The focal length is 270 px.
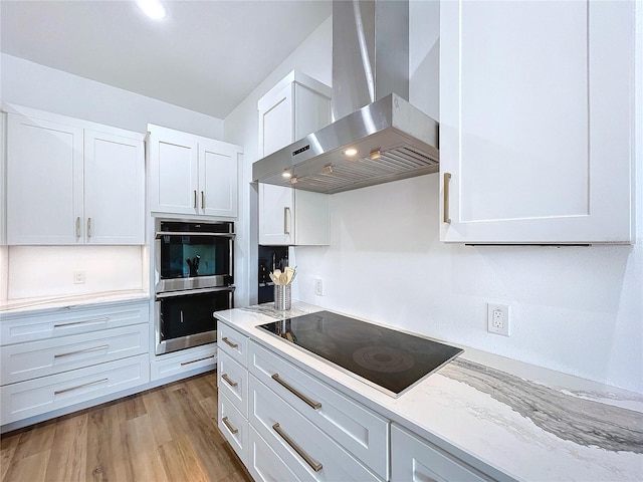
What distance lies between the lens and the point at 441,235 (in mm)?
931

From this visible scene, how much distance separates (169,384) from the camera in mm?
2553

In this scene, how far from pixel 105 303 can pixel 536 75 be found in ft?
9.57

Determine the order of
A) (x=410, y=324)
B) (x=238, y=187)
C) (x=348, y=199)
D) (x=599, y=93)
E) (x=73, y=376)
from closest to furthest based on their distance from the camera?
(x=599, y=93) < (x=410, y=324) < (x=348, y=199) < (x=73, y=376) < (x=238, y=187)

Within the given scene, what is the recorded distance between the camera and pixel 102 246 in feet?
8.49

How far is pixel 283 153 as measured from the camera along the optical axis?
127 cm

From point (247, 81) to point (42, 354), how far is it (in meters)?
2.78

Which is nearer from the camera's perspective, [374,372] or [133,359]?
[374,372]

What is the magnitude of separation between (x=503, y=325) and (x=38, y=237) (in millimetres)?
3083

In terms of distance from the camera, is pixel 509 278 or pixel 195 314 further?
pixel 195 314

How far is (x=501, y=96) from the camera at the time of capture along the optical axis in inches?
31.8

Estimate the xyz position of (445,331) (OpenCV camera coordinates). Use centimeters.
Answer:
(57, 42, 125)

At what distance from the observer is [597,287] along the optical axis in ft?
2.82

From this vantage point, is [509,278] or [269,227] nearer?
[509,278]

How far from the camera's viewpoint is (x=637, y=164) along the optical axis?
31.0 inches

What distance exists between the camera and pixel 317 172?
1320 millimetres

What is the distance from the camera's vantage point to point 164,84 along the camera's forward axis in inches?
104

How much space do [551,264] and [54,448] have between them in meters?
2.92

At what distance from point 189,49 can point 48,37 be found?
3.31 feet

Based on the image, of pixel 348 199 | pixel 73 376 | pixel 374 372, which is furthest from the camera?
pixel 73 376

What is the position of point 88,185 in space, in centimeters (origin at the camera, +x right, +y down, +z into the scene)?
(-196, -47, 228)

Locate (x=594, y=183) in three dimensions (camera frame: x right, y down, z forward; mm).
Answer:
(660, -140, 655)

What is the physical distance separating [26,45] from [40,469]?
2993mm
